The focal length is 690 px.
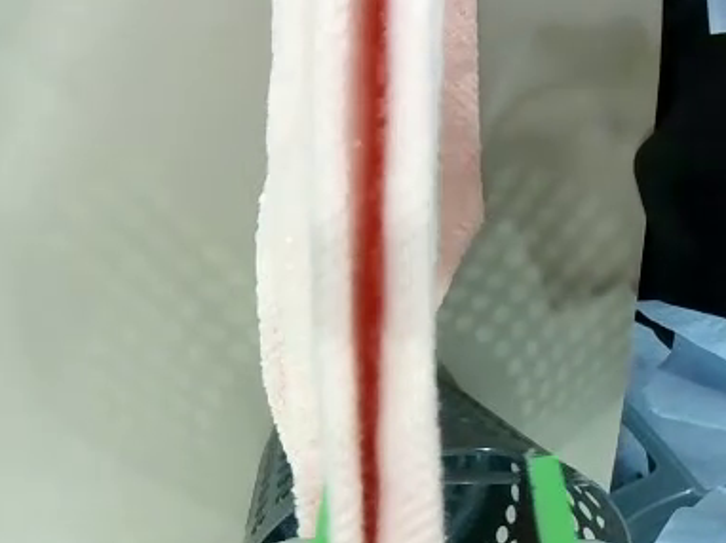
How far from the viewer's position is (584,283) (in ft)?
1.726

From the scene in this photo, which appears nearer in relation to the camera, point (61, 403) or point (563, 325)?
point (61, 403)

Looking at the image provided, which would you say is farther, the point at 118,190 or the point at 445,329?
the point at 445,329

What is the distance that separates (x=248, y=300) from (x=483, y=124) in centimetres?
21.3

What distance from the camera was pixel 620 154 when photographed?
509mm

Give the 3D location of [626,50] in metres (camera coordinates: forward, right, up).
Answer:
(0.493, 0.202, 0.176)

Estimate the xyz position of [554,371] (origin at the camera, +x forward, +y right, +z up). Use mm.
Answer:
(537, 154, -80)

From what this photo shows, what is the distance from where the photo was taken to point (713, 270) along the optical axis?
445 millimetres

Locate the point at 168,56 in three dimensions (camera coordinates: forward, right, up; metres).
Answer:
(0.449, -0.136, 0.149)

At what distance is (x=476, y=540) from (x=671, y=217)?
12.00 inches

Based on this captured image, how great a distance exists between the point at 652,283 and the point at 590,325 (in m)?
0.062

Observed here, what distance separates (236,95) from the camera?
0.461 metres

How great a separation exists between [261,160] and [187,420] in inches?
7.90

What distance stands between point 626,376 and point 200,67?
1.372ft

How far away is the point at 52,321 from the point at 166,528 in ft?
0.619

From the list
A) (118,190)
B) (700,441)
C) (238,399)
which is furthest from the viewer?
(700,441)

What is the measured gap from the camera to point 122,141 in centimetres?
45.6

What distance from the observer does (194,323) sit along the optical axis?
0.488 meters

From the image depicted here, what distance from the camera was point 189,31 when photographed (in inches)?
17.62

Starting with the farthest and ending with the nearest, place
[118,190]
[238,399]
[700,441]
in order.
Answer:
[700,441], [238,399], [118,190]

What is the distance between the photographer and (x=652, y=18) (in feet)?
1.607

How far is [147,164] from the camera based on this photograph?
0.461 m

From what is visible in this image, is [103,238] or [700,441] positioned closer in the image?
[103,238]
